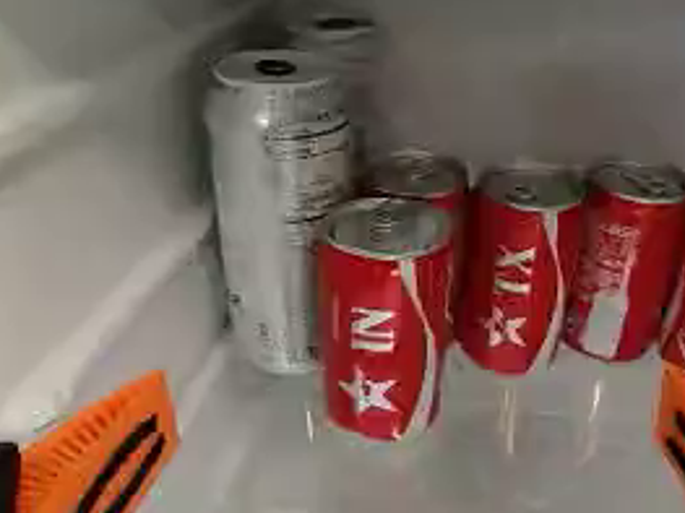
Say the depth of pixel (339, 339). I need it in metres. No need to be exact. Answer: 0.27 metres from the camera.
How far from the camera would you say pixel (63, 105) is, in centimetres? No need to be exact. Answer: Around 21 centimetres.
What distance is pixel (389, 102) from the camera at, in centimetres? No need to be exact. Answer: That's 40 centimetres.
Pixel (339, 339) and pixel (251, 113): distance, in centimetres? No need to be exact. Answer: Just about 10 centimetres.
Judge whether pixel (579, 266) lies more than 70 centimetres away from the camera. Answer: no
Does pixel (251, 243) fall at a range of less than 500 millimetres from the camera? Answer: yes
